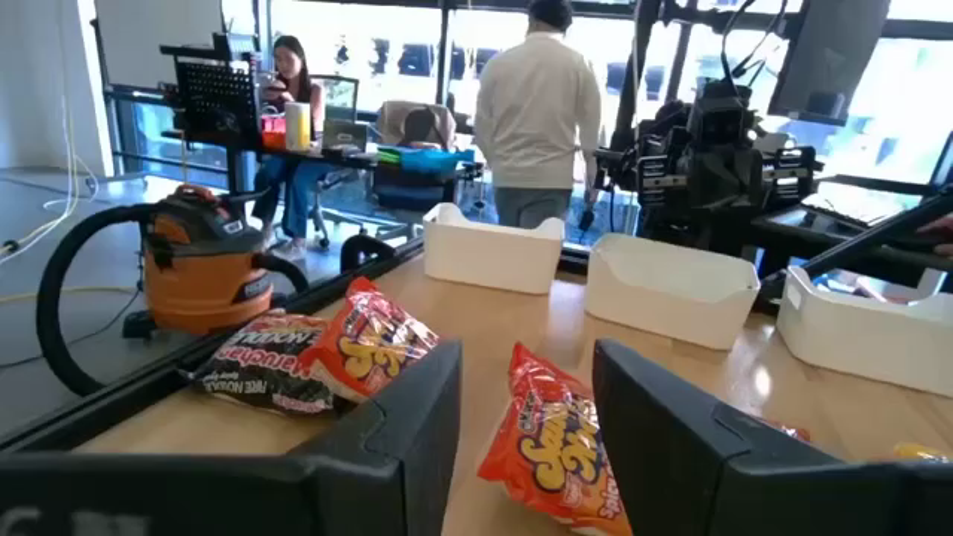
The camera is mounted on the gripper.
Width of the white tray at (633,291) please. Approximately 17.9 centimeters.
When you look at this photo, can you tell me which of the two, the orange-red Maruchan packet at (547,460) or the white tray at (633,291), is positioned farther away from the camera that took it? The white tray.
What is the depth value of the red Maruchan Spicy Chicken packet at (375,341)? Approximately 36.2 centimeters.
